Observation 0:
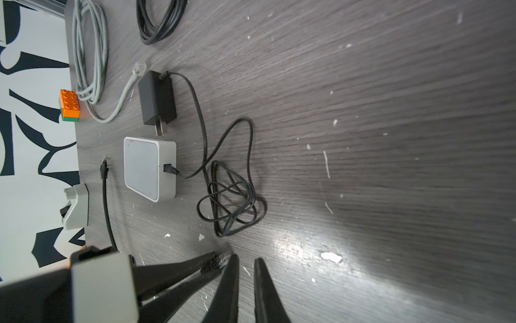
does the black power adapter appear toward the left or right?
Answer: left
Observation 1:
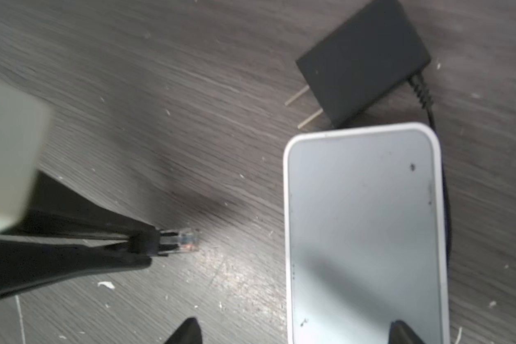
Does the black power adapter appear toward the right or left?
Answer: right
